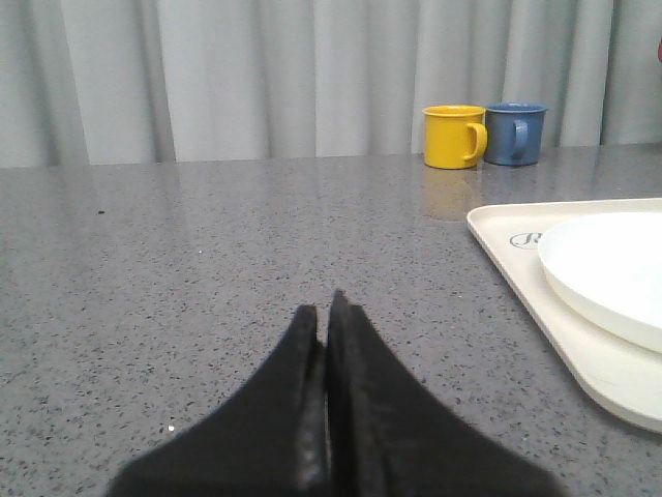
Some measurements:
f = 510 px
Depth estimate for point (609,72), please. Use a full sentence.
From the viewpoint of this photo, point (609,72) is 27.7 in away.
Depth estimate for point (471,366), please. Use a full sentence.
From the viewpoint of this photo, point (471,366) is 10.3 in away.
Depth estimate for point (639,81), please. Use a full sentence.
From the viewpoint of this photo, point (639,81) is 27.6 in away.
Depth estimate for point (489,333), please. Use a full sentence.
From the viewpoint of this photo, point (489,333) is 11.4 in away.
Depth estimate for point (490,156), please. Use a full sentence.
From the viewpoint of this photo, point (490,156) is 25.6 in away.
